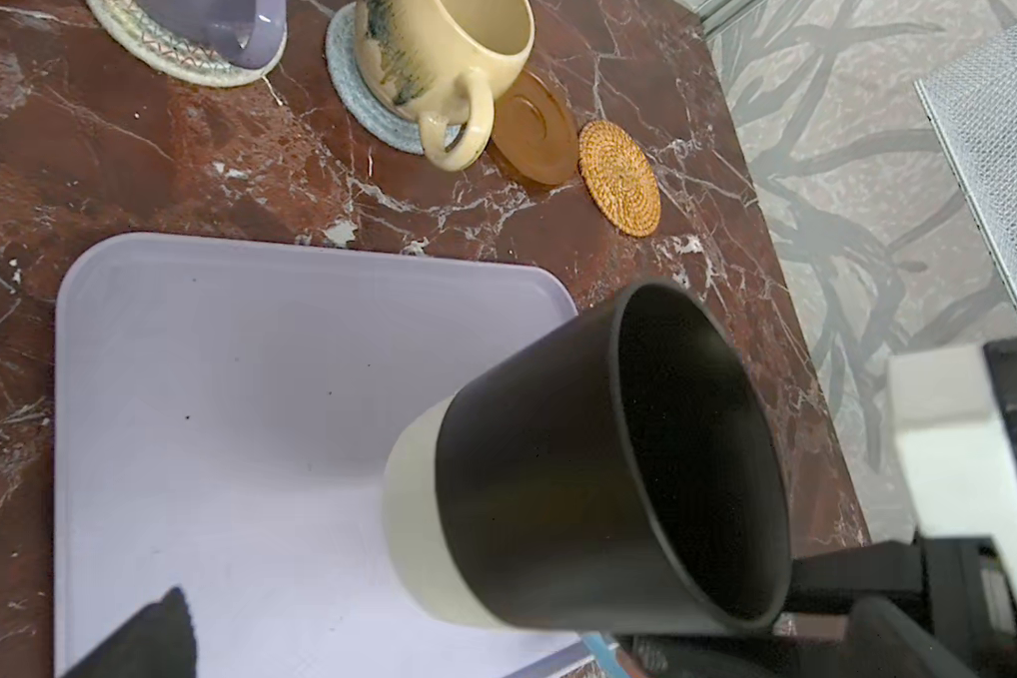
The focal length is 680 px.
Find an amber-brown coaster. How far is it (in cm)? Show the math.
Location: (621, 182)
Edge pixels: (597, 121), (643, 236)
Apparent size = sqrt((643 - 597)^2 + (236 - 121)^2) = 124 px
Actual size: about 10.4 cm
Distance = focal length * actual size / apparent size = 680 * 10.4 / 124 = 57.0 cm
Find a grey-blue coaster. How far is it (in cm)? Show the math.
Location: (375, 116)
Edge pixels: (331, 19), (397, 149)
Apparent size = sqrt((397 - 331)^2 + (149 - 19)^2) = 146 px
Actual size: about 8.8 cm
Distance = focal length * actual size / apparent size = 680 * 8.8 / 146 = 41.0 cm
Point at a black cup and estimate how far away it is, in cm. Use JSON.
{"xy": [581, 486], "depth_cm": 17.0}
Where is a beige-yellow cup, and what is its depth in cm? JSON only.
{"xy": [462, 62], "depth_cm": 37.4}
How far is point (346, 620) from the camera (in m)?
0.30
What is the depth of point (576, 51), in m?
0.64
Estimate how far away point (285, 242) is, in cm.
35.7
